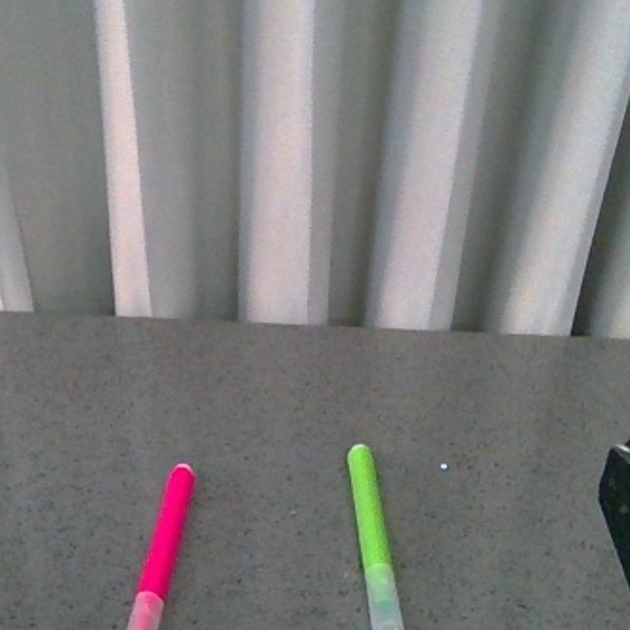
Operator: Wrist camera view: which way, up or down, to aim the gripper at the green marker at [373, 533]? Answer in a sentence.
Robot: For the fingers to point right at the green marker at [373, 533], the wrist-cam view says move down.
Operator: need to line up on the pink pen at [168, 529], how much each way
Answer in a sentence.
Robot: In its own frame, the gripper should go toward the pink pen at [168, 529] by 0.035 m to the left and 0.262 m down.
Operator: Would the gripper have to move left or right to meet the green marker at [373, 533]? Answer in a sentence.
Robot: With respect to the fingers, the green marker at [373, 533] is located on the right.
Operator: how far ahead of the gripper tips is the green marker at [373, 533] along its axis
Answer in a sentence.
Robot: Looking down the gripper's axis, the fingertips are behind the green marker at [373, 533] by 0.225 m.
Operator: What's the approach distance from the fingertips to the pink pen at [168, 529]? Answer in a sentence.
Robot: The forward offset of the pink pen at [168, 529] from the gripper's fingertips along the approach axis is 0.228 m.
